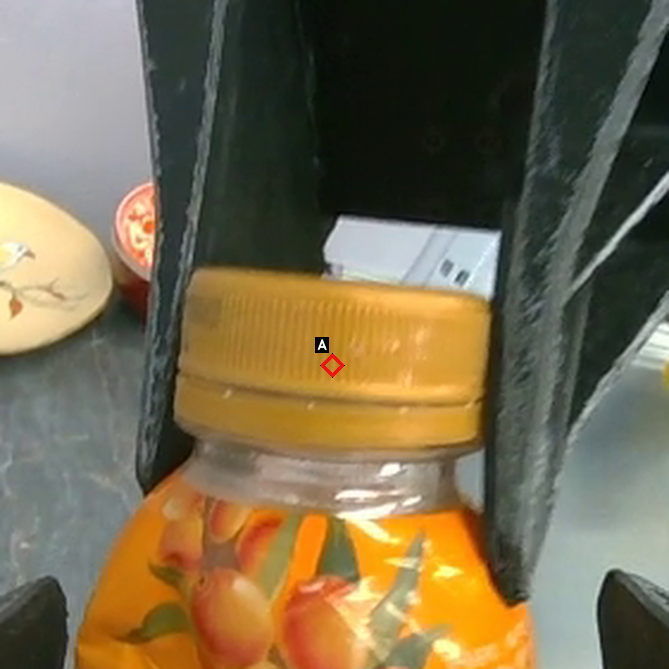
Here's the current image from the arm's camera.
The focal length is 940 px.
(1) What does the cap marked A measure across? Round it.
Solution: Approximately 2 centimetres
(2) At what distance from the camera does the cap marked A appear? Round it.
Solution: Approximately 10 centimetres
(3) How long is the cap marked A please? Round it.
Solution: Approximately 4 centimetres
